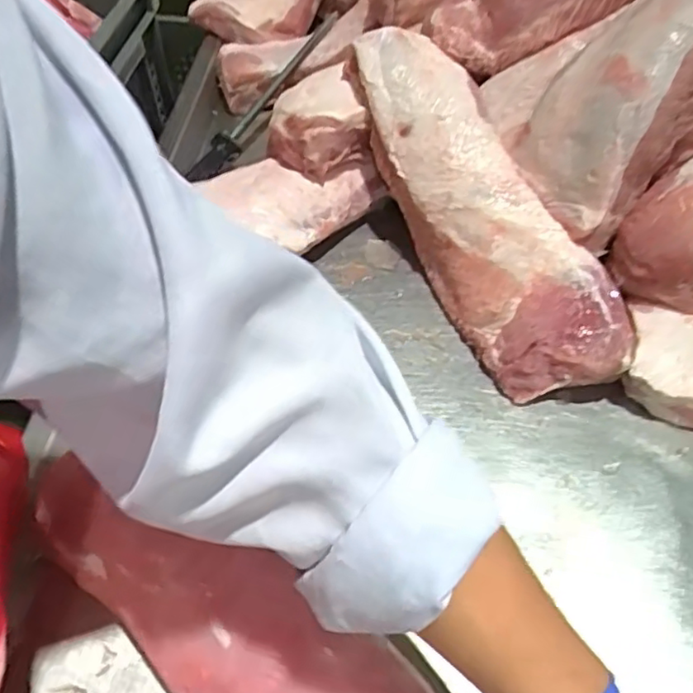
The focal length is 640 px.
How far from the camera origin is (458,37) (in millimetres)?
690

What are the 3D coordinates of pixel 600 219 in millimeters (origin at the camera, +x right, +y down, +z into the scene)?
(242, -121, 598)

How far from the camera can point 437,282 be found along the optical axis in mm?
690

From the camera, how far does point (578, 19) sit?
2.174 ft

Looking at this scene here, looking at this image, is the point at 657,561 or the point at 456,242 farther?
the point at 456,242

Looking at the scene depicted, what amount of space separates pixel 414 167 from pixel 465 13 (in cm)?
19.4

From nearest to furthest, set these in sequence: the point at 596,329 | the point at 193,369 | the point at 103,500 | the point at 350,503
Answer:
the point at 193,369, the point at 350,503, the point at 103,500, the point at 596,329

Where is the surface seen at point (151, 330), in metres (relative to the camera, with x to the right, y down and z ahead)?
(-0.075, -0.006, 0.249)

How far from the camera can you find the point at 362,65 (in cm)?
68.1

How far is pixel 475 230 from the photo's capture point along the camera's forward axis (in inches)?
25.26

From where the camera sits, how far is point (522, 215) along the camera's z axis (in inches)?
24.88

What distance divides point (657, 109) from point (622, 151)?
0.149 feet

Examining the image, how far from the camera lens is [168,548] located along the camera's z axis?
1.476 ft

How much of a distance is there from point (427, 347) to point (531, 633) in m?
0.388

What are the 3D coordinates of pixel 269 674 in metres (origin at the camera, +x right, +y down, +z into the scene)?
(-0.049, 0.211, 0.407)

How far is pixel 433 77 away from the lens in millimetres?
675

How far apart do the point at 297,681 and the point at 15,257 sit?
1.051 feet

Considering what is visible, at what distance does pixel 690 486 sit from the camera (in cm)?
55.4

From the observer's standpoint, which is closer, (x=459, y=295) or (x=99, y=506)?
(x=99, y=506)

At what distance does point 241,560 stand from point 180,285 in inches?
10.40

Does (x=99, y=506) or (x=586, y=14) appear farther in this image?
(x=586, y=14)

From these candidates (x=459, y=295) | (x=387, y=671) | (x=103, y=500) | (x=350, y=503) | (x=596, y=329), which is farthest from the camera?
(x=459, y=295)

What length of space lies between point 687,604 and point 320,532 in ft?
1.165
